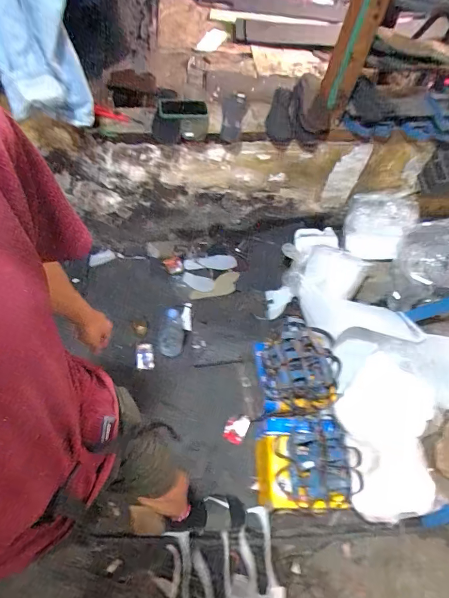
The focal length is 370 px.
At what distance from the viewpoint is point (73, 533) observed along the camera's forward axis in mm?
1178

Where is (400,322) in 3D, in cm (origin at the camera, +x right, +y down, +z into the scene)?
(64.8, 8.8, 136.7)

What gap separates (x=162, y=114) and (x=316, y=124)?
52.8 cm

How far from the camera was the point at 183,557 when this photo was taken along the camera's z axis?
3.848 feet

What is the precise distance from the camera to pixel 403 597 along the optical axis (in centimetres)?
119.0

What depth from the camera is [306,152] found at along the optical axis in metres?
1.373

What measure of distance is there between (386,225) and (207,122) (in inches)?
32.34

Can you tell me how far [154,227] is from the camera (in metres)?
1.655

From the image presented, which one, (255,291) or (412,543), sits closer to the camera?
(412,543)

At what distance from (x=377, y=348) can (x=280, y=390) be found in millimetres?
481

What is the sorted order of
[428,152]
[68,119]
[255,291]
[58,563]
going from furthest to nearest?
[255,291] > [428,152] > [58,563] > [68,119]

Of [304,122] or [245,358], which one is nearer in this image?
[304,122]

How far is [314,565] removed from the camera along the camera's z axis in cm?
121.6

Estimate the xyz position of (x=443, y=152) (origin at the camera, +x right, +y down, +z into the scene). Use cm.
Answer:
(80.2, -53.7, 135.9)

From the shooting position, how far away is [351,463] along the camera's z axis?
1.078m

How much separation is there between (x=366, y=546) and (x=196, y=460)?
0.634m

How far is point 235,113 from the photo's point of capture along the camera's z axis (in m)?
1.264

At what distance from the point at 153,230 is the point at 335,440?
1.124 m

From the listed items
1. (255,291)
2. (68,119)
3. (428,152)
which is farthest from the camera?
(255,291)

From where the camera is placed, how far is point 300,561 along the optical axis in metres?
1.221

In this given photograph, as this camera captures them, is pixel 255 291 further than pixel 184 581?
Yes

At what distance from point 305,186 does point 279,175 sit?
0.136 m

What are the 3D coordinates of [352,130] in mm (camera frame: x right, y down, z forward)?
(454, -600, 1318)
